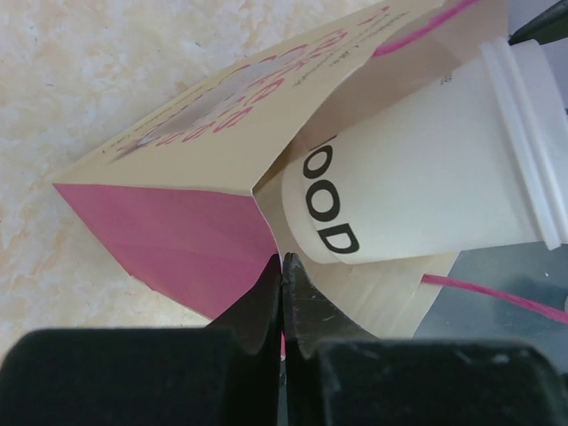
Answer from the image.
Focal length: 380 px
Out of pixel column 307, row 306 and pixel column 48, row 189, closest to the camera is pixel column 307, row 306.
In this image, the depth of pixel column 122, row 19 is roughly 40 centimetres.
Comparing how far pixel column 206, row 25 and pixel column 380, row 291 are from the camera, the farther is pixel column 206, row 25.
